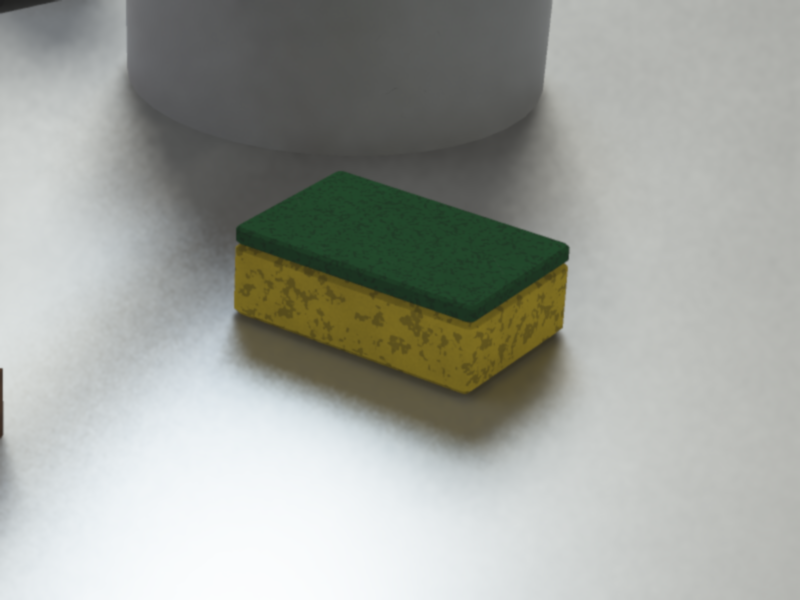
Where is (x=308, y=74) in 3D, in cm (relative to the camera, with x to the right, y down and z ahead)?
(-3.4, -8.3, 107.4)

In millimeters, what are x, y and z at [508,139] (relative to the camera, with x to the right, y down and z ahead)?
(41, -61, 1111)

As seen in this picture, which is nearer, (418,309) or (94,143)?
(418,309)

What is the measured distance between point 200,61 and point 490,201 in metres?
0.12

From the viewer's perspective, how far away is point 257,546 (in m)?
0.84

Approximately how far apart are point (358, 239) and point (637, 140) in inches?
7.88

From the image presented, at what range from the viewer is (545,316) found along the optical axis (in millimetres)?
954

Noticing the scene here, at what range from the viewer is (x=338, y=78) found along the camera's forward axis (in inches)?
42.29

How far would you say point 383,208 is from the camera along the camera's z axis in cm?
97.3

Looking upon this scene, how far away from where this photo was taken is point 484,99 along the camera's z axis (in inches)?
43.39

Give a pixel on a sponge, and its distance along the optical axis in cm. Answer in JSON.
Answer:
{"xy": [401, 280], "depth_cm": 92.5}

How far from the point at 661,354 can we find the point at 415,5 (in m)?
0.18

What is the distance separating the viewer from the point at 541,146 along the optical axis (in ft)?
3.63

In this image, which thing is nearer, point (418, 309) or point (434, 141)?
point (418, 309)

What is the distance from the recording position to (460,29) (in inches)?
42.49

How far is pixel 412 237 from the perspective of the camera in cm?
95.4

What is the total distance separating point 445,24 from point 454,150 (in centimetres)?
5.1

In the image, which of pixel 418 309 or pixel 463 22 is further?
pixel 463 22
